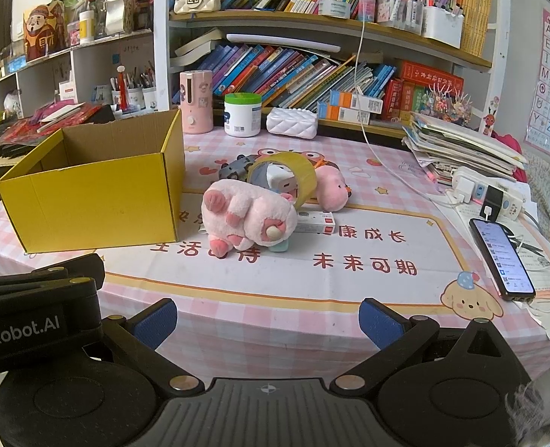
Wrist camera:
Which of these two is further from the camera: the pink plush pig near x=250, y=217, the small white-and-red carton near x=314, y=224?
the small white-and-red carton

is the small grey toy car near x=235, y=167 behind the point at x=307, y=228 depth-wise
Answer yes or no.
yes

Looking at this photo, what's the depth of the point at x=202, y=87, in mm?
628 mm

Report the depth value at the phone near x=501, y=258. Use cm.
31.9 cm

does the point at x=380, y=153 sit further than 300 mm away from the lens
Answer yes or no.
yes

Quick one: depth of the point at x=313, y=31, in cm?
68.4 cm

